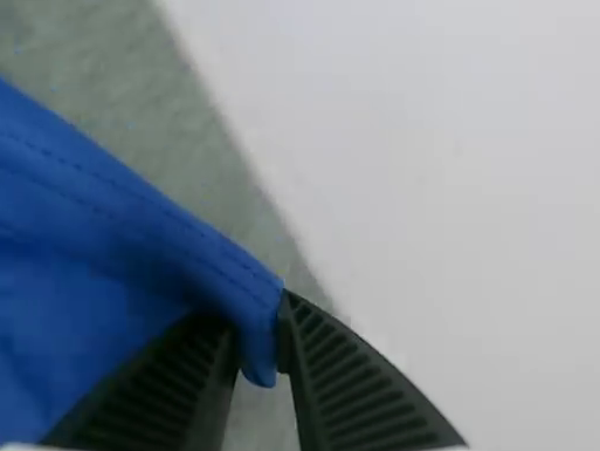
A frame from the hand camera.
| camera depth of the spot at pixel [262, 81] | 34.2 centimetres. |
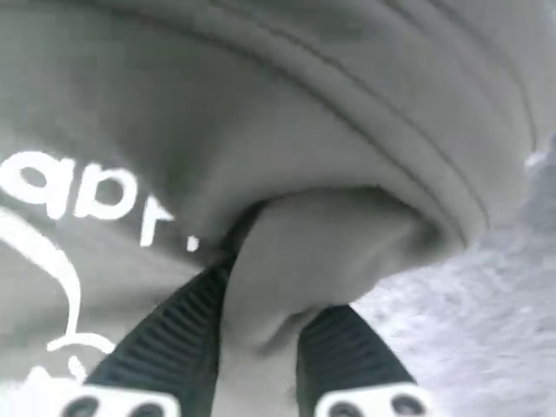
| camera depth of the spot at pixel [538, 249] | 13.9 centimetres. |
